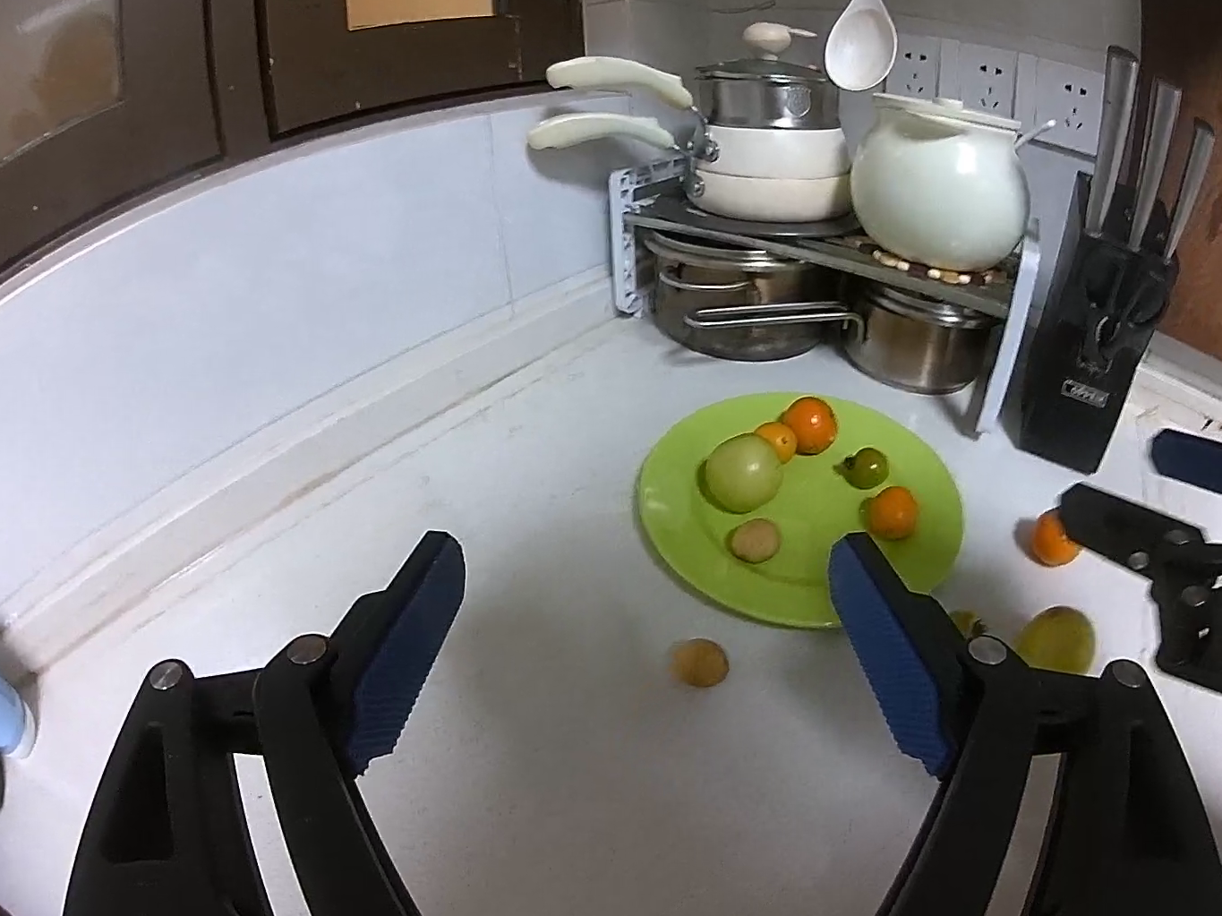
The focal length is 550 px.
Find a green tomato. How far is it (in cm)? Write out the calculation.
Position in the image: (739, 473)
Edge pixels: (707, 491), (777, 456)
Span in the image = √((777 − 707)² + (491 − 456)²) = 78 px
Real span ≈ 5.0 cm
Distance = focal length × real span ÷ span in the image = 550 × 5.0 ÷ 78 = 35.3 cm
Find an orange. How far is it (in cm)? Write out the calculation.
Position in the image: (809, 416)
Edge pixels: (797, 399), (825, 449)
Span in the image = √((825 − 797)² + (449 − 399)²) = 57 px
Real span ≈ 4.2 cm
Distance = focal length × real span ÷ span in the image = 550 × 4.2 ÷ 57 = 40.5 cm
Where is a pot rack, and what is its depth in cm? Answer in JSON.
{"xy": [645, 194], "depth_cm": 55.0}
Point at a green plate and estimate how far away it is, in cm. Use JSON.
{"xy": [814, 509], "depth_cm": 35.6}
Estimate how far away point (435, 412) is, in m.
0.468
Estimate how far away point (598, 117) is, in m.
0.438
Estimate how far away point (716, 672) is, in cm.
24.9
